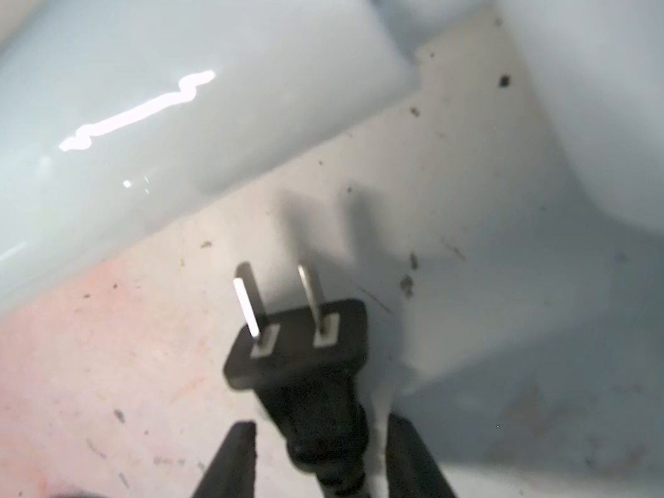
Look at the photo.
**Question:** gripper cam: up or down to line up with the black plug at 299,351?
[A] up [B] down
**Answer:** A

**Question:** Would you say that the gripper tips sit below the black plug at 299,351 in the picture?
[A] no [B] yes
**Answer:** B

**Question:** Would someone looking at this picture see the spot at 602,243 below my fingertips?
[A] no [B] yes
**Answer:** A

